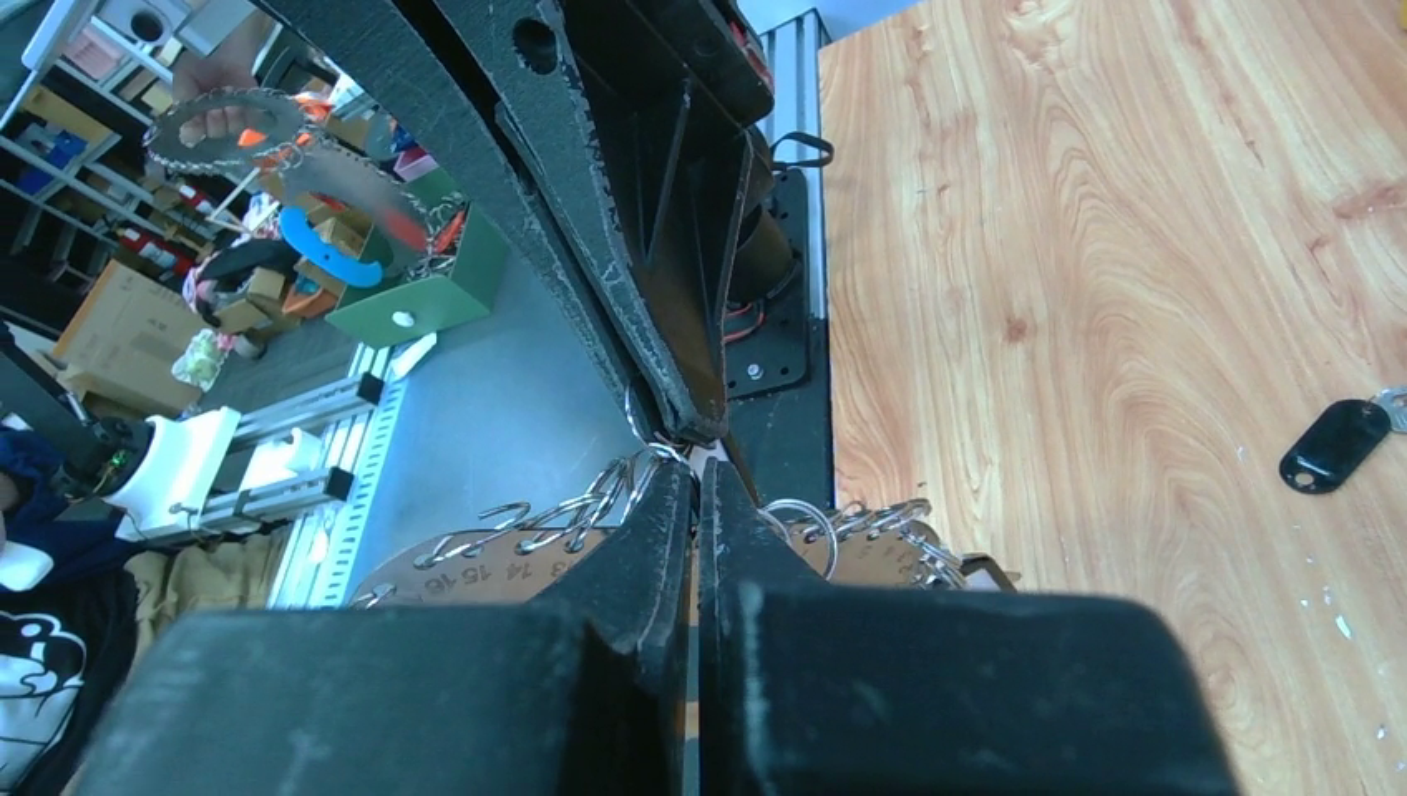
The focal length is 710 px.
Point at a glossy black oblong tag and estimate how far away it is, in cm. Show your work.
Location: (1351, 427)
Endpoints: (1296, 488), (1373, 403)
Size in pixels = sqrt((1373 - 1296)^2 + (488 - 403)^2) = 115 px
Real size ≈ 4.8 cm
Depth = focal length * real size / size in pixels = 710 * 4.8 / 115 = 29.6 cm
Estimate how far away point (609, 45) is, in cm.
15.0
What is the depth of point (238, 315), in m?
3.151
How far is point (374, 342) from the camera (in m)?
0.787
